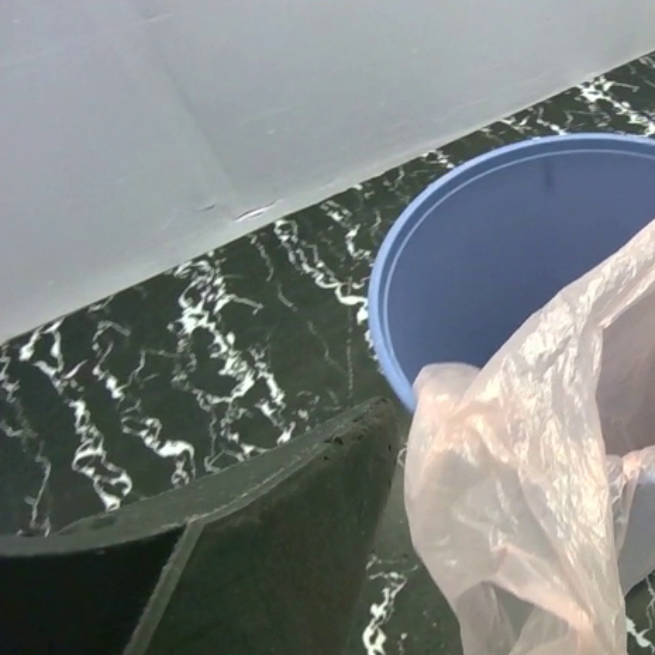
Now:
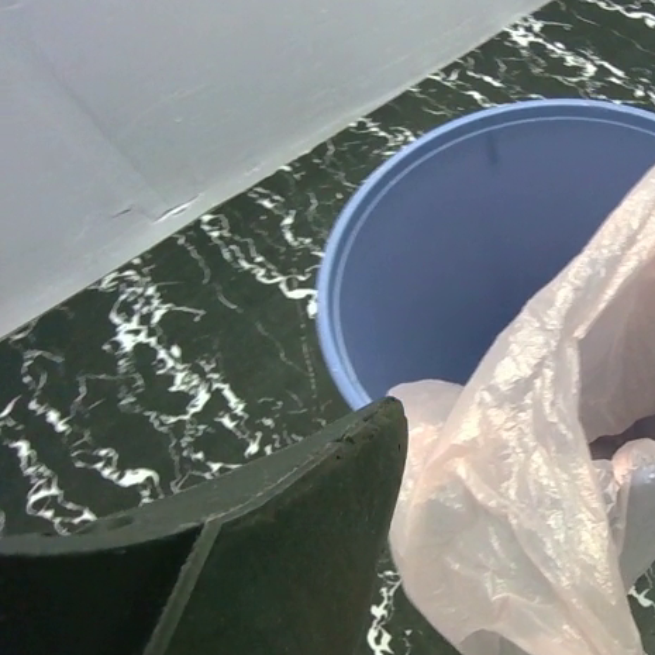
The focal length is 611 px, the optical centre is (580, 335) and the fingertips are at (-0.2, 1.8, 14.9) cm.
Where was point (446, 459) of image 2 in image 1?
[467, 414]
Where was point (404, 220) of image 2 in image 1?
[458, 227]
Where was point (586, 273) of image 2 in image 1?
[619, 270]
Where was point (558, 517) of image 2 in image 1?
[563, 481]
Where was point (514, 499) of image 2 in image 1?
[525, 459]
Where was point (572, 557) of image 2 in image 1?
[571, 515]
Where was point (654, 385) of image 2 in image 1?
out of view
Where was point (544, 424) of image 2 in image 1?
[562, 396]
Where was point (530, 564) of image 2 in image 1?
[531, 518]
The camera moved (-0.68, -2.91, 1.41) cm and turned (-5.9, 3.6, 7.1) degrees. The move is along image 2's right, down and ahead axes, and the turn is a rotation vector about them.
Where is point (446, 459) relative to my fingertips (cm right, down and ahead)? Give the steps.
Match in image 1: (467, 414)
Lens distortion: small
Corrected for the turn = (467, 414) rotated by (5.9, -3.6, -7.1) degrees = (435, 367)
Disparity in y = 367 - 459 = -92 px
Pixels from centre = 367 - 335 = 32 px
Depth = (focal length * move down - pixels from centre * move ahead) / disparity = (611 * (-2.91) - 32 * 1.41) / (-92) = (-1778.01 - 45.12) / (-92) = -1823.13 / (-92) = 19.8 cm
Right of the camera = (x - centre x) * depth / focal length = (446 - 580) * 19.8 / 611 = -4.3 cm
Down from the camera = (y - centre y) * depth / focal length = (459 - 335) * 19.8 / 611 = 4.0 cm
From the fingertips = (right, down, depth) - fingertips = (-4.3, 4.0, 19.8) - (-0.2, 1.8, 14.9) = (-4.1, 2.2, 4.9) cm
Is that point where the fingertips would close? no
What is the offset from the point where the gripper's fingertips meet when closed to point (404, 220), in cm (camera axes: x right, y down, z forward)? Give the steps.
Match in image 1: (458, 227)
Lens distortion: small
Corrected for the turn = (458, 227) rotated by (5.9, -3.6, -7.1) degrees = (397, 178)
Disparity in y = 178 - 220 = -42 px
Pixels from centre = 178 - 335 = -157 px
Depth = (focal length * move down - pixels from centre * move ahead) / disparity = (611 * (-2.91) - (-157) * 1.41) / (-42) = (-1778.01 - (-221.37)) / (-42) = -1556.64 / (-42) = 37.1 cm
Right of the camera = (x - centre x) * depth / focal length = (404 - 580) * 37.1 / 611 = -10.7 cm
Down from the camera = (y - centre y) * depth / focal length = (220 - 335) * 37.1 / 611 = -7.0 cm
From the fingertips = (right, down, depth) - fingertips = (-10.7, -7.0, 37.1) - (-0.2, 1.8, 14.9) = (-10.5, -8.8, 22.2) cm
Is that point where the fingertips would close? no
